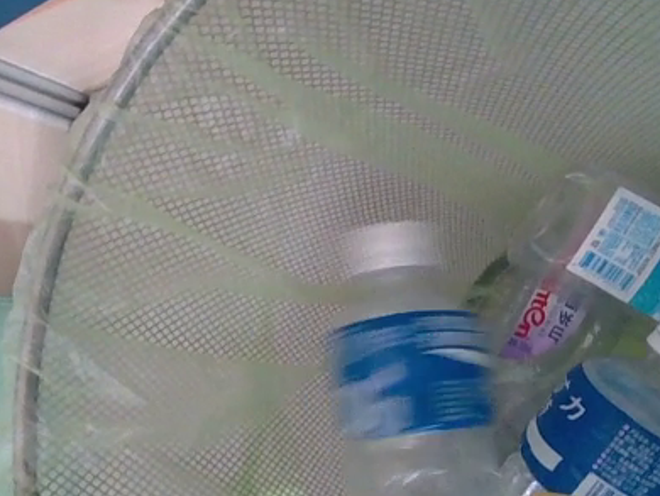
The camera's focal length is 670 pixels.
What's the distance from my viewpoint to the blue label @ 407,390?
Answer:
Approx. 27 cm
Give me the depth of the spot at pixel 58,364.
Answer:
Approx. 23 cm
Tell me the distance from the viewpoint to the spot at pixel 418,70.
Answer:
Approx. 24 cm
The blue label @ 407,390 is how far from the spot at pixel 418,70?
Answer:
Approx. 12 cm
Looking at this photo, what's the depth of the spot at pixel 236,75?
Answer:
Approx. 22 cm
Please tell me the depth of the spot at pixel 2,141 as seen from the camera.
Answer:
Approx. 73 cm
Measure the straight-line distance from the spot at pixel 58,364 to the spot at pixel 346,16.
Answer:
Approx. 15 cm
